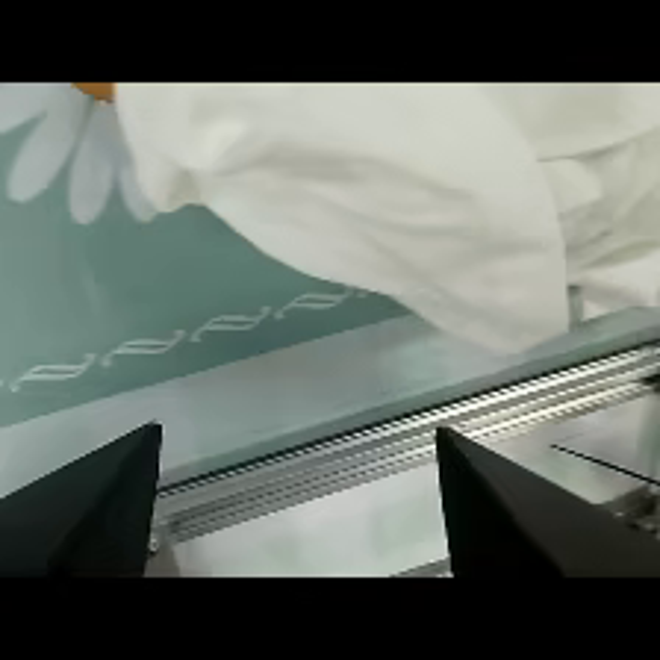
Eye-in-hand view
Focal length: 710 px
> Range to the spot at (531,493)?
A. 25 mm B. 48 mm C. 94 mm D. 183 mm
C
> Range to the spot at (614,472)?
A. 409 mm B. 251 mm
A
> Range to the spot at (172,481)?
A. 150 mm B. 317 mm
B
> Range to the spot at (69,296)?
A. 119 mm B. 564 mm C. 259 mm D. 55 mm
C
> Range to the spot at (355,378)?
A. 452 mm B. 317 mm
B
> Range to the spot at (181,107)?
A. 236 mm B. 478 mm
A
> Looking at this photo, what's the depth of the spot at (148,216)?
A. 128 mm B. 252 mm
B
